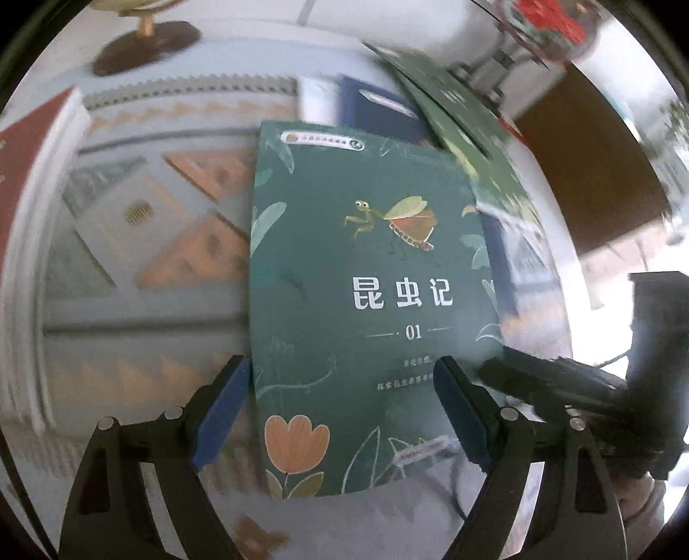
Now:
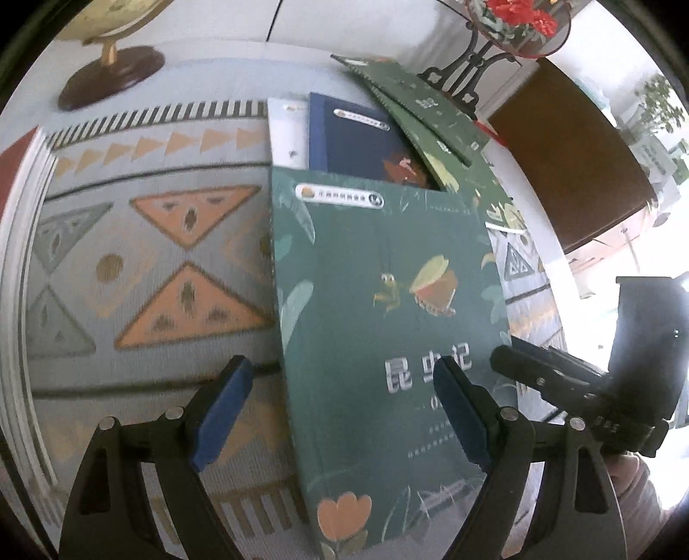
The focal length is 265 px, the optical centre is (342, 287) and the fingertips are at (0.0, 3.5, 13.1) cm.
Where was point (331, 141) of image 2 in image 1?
[359, 120]
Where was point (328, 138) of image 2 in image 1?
[357, 118]
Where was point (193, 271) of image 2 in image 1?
[218, 220]
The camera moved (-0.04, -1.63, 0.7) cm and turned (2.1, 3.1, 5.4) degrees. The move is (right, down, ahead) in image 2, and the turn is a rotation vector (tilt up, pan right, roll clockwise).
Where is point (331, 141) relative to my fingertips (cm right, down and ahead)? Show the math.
Match in image 1: (359, 120)
Lens distortion: too large to triangulate
Depth ≈ 18.3 cm
Right of the camera ≈ -0.8 cm
Down from the camera ≈ -11.3 cm
Offset = (right, down, depth) - fingertips = (-0.8, -11.3, 18.3) - (0.0, 3.5, 13.1) = (-0.8, -14.8, 5.2) cm
Between the fingers? no
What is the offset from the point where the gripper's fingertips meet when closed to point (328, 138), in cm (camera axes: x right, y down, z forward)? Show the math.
Match in image 1: (357, 118)
Lens distortion: too large to triangulate
Depth ≈ 18.3 cm
Right of the camera ≈ -1.0 cm
Down from the camera ≈ -11.5 cm
Offset = (right, down, depth) - fingertips = (-1.0, -11.5, 18.3) - (0.0, 3.5, 13.1) = (-1.0, -15.0, 5.2) cm
Between the fingers? no
